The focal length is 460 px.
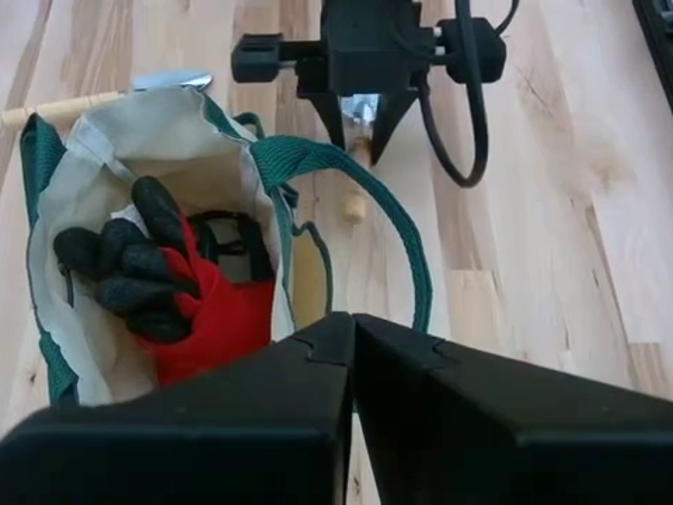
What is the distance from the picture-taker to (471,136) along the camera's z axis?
408 millimetres

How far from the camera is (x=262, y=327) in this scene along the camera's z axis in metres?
0.262

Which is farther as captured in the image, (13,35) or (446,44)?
(13,35)

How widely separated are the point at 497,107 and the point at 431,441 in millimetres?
413

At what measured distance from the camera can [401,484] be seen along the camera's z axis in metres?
0.075

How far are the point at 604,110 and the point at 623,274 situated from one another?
6.26 inches

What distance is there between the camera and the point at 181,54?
0.418 meters

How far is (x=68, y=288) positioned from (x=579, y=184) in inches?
15.32

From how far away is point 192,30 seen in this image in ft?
1.411

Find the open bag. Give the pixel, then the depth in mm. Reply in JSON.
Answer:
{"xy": [107, 155], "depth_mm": 238}

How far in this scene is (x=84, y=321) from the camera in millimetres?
215

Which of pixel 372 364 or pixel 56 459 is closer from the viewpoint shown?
pixel 56 459

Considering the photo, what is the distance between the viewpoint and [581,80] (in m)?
0.440

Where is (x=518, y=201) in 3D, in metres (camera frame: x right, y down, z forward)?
(0.149, -0.042, 0.386)

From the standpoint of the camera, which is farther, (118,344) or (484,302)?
(484,302)

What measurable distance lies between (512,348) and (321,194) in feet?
0.610

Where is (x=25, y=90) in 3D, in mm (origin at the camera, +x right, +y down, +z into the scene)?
(-278, -145, 391)

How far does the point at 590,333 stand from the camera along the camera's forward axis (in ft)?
1.146
